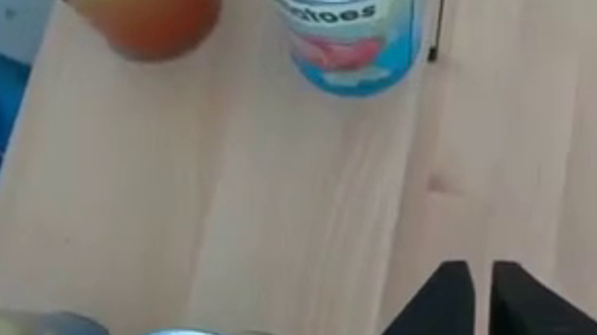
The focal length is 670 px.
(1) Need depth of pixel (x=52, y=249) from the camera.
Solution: Around 0.335 metres.
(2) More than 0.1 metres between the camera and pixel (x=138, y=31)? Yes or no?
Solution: Yes
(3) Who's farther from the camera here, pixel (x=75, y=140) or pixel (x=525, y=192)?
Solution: It would be pixel (x=525, y=192).
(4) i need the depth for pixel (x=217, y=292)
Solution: It's 0.319 metres away.
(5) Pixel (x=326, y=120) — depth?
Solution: 0.333 metres, roughly.
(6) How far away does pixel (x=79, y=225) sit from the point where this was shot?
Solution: It's 0.336 metres away.
